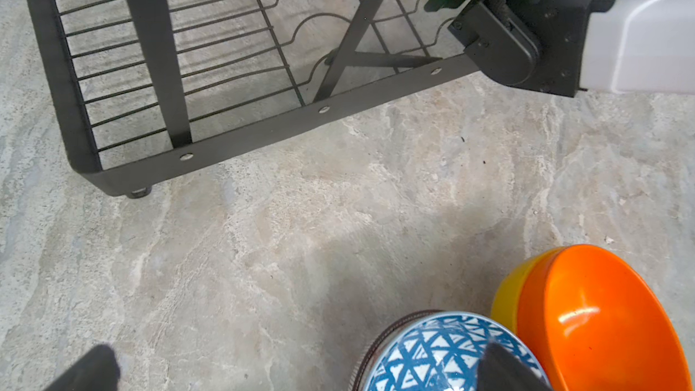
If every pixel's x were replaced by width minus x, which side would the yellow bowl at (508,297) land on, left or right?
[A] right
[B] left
[B]
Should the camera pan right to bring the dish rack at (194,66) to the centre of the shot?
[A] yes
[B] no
[B]
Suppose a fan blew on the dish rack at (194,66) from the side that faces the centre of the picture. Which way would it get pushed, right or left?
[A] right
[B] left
[B]
